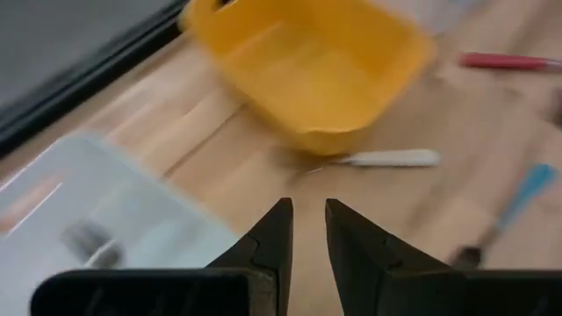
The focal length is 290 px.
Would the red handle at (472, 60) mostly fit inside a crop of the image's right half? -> yes
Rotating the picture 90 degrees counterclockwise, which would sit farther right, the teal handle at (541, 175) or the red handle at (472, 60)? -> the teal handle
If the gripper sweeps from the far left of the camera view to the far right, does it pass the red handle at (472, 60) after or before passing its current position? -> after
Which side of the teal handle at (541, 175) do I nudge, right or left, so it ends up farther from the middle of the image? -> left
